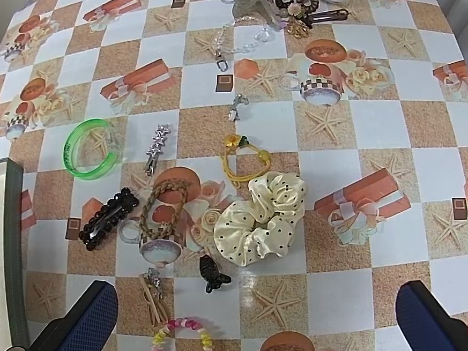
If the scrunchie and the black hair clip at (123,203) swapped places, would the scrunchie end up farther left in the picture?

yes

Assuming x increases rightward, does the black hair clip have a larger x-coordinate than the image's centre pixel?

no

